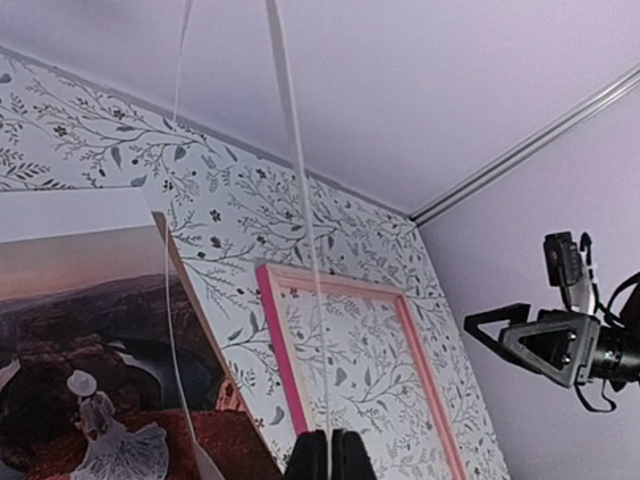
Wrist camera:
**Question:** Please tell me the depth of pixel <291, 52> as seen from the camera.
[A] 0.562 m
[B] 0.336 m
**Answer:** [A]

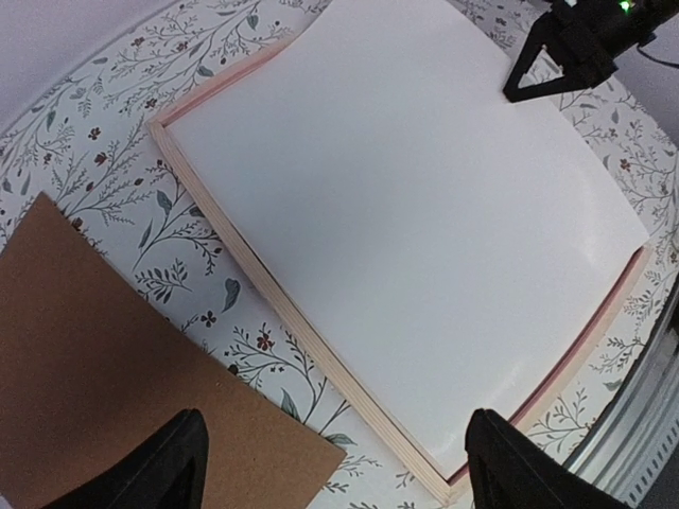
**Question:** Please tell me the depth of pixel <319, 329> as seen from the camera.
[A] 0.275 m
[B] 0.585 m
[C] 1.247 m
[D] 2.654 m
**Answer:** [A]

